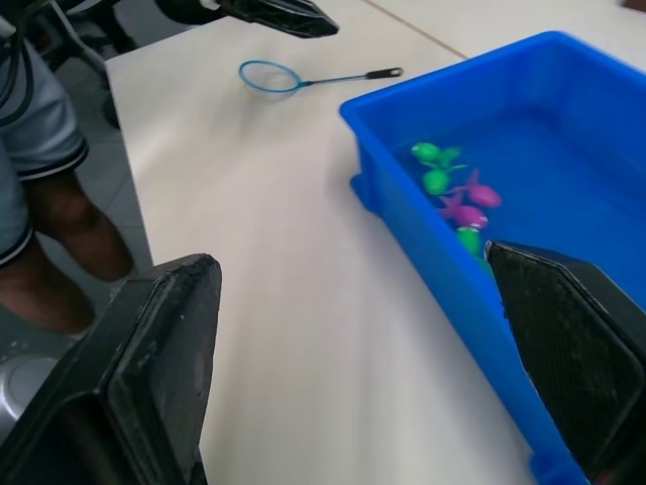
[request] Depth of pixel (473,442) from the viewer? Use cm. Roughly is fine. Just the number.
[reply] 21
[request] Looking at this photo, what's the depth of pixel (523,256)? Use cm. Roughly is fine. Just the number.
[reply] 8
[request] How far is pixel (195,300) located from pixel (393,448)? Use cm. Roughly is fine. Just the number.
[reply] 18
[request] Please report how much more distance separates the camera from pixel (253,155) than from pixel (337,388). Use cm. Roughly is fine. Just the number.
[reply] 15
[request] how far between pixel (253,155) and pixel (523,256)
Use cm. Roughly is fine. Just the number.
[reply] 34
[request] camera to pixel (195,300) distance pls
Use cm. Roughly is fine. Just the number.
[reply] 7
